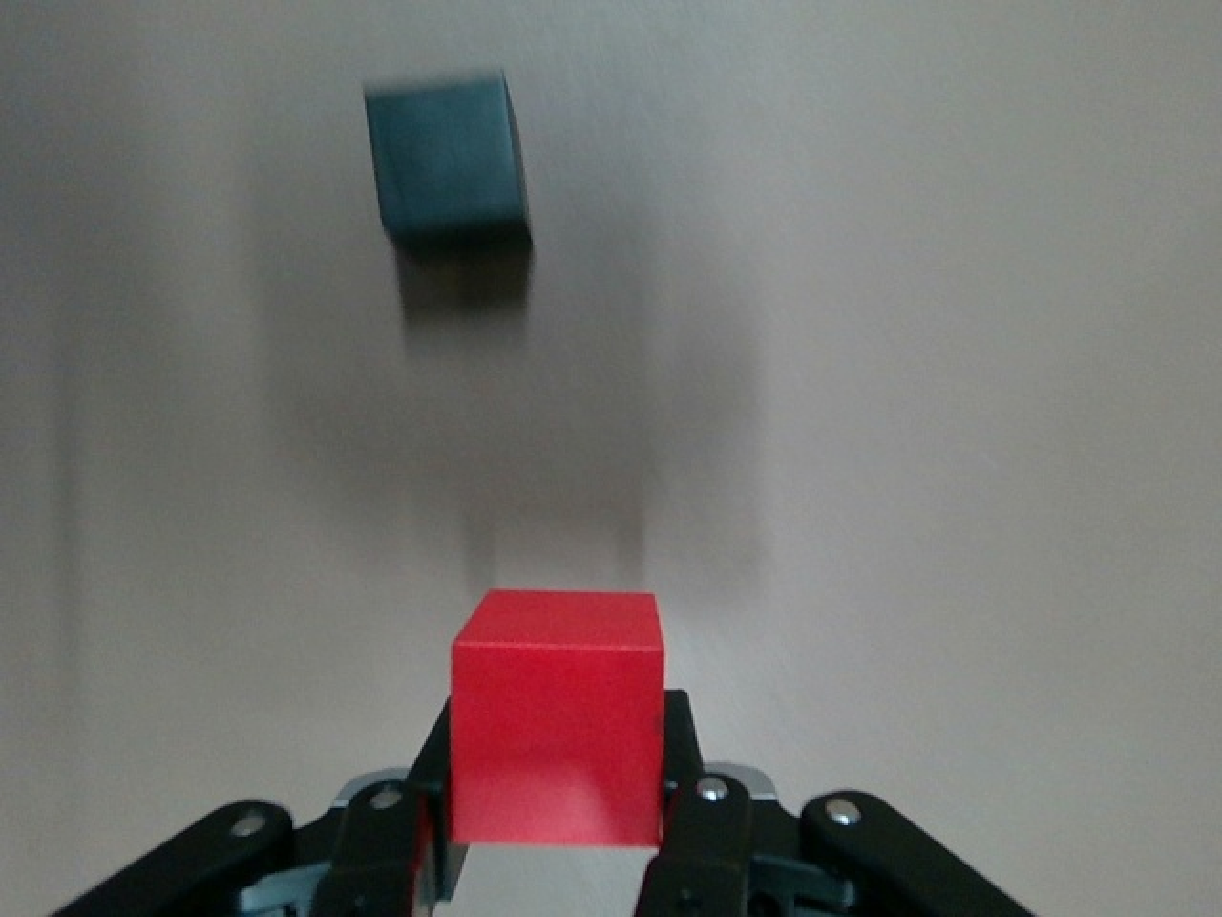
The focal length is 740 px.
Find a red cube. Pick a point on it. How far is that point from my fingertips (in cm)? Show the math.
Where the fingertips would meet: at (566, 730), depth ≈ 16.4 cm
Red cube: at (558, 692), depth ≈ 11.8 cm
Ahead = object depth − fingertip depth = 11.8 − 16.4 = -4.6 cm
Right of the fingertips ≈ 0.2 cm
Down from the fingertips ≈ -2.3 cm
Total distance = √(ahead² + right² + down²) = √((-4.6)² + 0.2² + (-2.3)²) = 5.1 cm
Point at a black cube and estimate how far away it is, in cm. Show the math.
Position in the image: (447, 157)
Edges: (374, 177), (520, 160)
Apparent size = √((520 − 374)² + (177 − 160)²) = 147 px
True size ≈ 3.4 cm
Depth = focal length × true size ÷ apparent size = 740 × 3.4 ÷ 147 = 17.1 cm
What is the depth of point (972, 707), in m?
0.23
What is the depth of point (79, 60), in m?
0.21
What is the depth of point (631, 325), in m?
0.22
